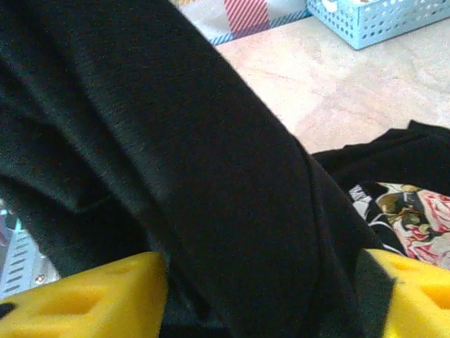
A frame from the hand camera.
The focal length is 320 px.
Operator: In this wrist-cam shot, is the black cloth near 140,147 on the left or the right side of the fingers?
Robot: It's left for the black cloth near 140,147.
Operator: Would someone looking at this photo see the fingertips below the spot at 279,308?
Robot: No.
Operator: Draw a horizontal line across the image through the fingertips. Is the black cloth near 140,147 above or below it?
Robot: The black cloth near 140,147 appears above the fingertips in the image.
